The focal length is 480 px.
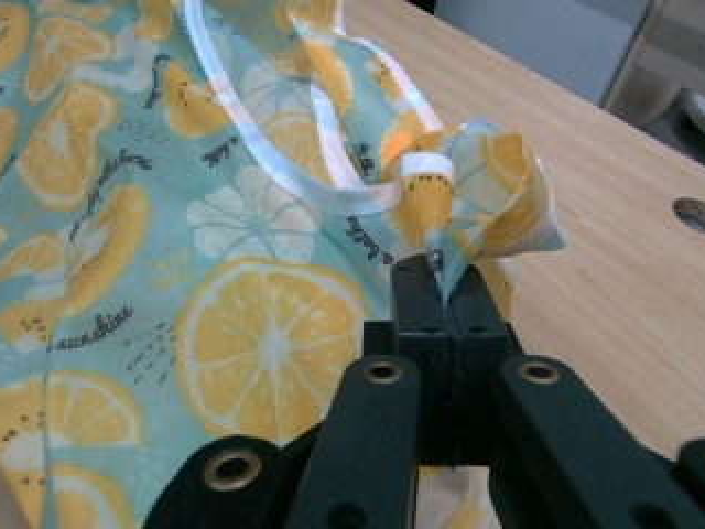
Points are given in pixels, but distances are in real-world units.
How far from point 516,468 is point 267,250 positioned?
0.407ft

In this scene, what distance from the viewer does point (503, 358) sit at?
0.078 m

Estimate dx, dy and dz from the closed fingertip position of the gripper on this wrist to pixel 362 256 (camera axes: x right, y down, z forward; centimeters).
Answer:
(-1.4, -0.9, 5.3)

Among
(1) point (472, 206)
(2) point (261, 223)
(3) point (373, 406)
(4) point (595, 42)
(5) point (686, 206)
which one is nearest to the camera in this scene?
(3) point (373, 406)

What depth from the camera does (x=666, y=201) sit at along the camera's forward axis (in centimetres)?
40.5

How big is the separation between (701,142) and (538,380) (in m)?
1.981

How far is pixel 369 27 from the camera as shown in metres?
0.606

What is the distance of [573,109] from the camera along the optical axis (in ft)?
1.661

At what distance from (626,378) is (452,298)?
245 millimetres

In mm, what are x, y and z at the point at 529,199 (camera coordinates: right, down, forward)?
(44, -16, 115)

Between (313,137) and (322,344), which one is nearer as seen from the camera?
(322,344)

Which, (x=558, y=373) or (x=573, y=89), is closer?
(x=558, y=373)

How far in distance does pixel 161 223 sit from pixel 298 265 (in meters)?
0.055

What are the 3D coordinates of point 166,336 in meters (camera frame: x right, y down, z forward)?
(-0.060, 0.023, 0.161)

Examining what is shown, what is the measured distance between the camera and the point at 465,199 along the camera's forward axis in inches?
4.91

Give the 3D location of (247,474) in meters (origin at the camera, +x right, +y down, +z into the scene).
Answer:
(-0.012, 0.024, 0.056)

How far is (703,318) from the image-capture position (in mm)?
315

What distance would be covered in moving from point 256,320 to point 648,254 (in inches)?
12.90

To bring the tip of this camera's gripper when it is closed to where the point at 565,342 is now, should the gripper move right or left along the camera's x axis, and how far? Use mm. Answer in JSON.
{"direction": "right", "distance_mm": 117}

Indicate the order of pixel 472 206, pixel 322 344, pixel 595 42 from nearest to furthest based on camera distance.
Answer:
pixel 472 206
pixel 322 344
pixel 595 42

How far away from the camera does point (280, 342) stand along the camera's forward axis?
6.03 inches

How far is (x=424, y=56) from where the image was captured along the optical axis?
564 millimetres

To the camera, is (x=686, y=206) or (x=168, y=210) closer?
(x=168, y=210)

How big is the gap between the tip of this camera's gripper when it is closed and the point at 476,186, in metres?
0.034

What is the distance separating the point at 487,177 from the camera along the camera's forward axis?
124 millimetres

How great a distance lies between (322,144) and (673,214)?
0.353 metres

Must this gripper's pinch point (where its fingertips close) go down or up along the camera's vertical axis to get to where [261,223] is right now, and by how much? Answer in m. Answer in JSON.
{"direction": "up", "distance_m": 0.021}
